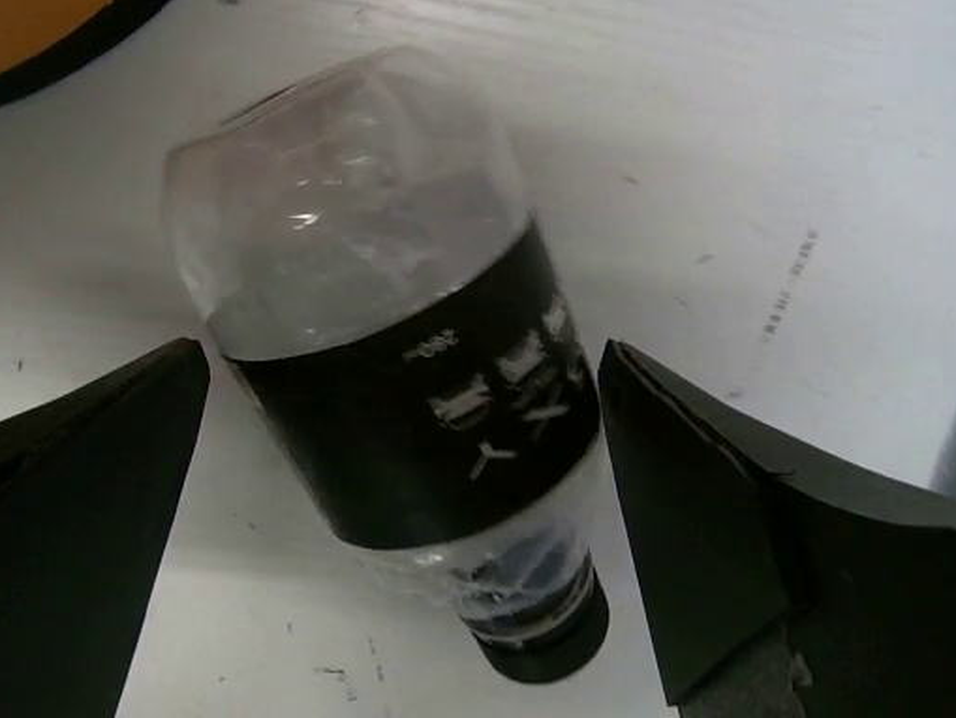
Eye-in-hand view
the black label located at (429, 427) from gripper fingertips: 30 millimeters
